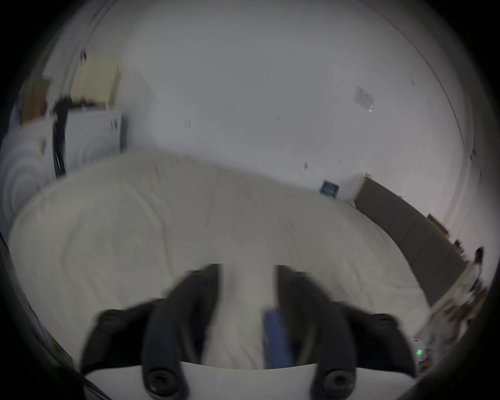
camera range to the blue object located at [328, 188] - 119.4 cm
